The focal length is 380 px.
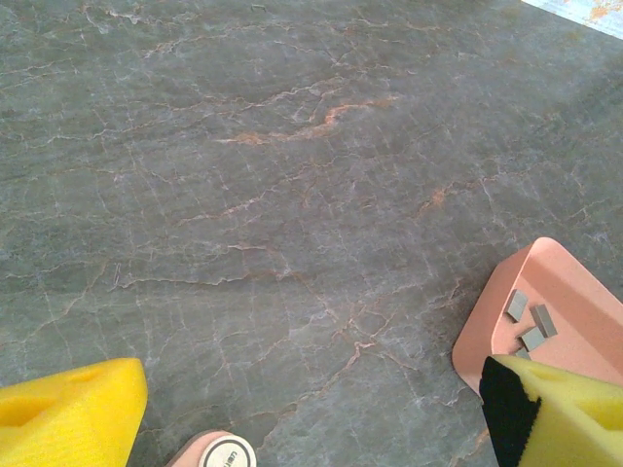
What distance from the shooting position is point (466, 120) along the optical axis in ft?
1.26

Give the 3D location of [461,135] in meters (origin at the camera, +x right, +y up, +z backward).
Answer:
(0.151, 0.096, -0.372)

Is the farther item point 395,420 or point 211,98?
point 211,98

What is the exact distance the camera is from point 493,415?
0.288ft

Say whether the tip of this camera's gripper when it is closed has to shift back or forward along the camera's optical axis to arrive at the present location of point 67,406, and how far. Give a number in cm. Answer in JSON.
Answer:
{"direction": "back", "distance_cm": 2.5}

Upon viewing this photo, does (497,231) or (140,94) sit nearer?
(140,94)

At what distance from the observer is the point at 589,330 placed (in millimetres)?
316

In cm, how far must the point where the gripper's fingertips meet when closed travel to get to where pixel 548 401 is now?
5.0

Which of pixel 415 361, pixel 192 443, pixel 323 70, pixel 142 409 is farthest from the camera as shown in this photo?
pixel 323 70

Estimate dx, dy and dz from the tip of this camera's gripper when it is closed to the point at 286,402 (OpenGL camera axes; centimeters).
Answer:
(-1.3, -6.1, -12.3)

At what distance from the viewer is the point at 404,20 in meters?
0.41

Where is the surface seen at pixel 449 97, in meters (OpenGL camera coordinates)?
(0.145, 0.139, -0.388)

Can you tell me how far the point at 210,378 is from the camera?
20.7 cm

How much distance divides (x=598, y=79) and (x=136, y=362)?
0.69 meters

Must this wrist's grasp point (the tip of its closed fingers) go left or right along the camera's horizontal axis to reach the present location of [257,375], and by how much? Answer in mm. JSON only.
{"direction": "left", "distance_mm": 29}

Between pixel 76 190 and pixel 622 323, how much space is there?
400 millimetres

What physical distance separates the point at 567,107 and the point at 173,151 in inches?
18.95

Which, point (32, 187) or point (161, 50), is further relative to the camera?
point (161, 50)

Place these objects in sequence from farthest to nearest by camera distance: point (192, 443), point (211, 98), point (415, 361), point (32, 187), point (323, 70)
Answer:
1. point (323, 70)
2. point (211, 98)
3. point (415, 361)
4. point (32, 187)
5. point (192, 443)

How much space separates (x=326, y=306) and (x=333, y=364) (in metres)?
0.04

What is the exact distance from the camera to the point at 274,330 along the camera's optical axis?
0.23 m

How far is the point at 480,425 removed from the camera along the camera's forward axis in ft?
0.84

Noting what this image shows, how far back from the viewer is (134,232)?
0.22 metres

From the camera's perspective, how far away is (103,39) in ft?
0.86

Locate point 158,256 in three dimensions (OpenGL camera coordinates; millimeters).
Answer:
(-86, -13, -221)

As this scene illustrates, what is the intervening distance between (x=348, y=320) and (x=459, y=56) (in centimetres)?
34.3

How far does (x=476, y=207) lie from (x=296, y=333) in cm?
20.7
